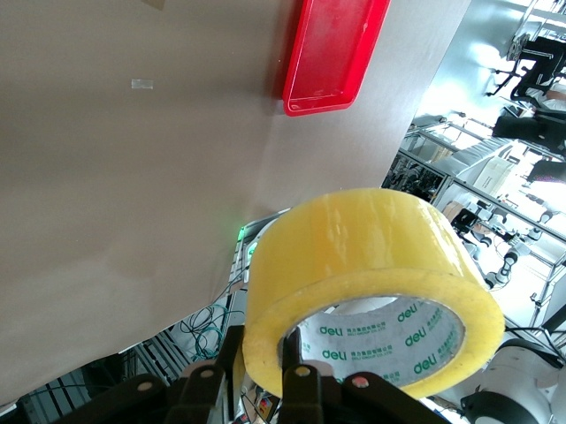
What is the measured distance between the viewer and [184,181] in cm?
65.3

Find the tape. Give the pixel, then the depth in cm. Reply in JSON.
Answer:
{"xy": [371, 256], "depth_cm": 11.8}

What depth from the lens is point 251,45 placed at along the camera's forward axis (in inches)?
23.04

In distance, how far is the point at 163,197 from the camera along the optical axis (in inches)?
25.10

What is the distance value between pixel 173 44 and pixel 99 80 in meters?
0.116

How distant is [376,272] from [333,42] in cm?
73.5

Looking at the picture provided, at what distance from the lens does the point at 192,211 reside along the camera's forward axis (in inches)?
28.22

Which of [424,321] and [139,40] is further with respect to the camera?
[139,40]

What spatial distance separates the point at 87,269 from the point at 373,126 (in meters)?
0.897

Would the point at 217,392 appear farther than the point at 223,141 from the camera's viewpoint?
No

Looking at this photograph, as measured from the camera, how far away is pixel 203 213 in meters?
0.747

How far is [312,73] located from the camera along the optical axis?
0.743 meters

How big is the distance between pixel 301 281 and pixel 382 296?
2.9cm

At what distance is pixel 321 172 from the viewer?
102.8 centimetres

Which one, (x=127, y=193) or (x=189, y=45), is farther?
(x=127, y=193)

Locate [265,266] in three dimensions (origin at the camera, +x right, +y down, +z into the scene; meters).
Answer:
(-0.008, 0.021, 0.143)

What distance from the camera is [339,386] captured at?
11.5 centimetres

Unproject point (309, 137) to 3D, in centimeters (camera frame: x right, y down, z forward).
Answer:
(6.2, -20.0, 87.5)
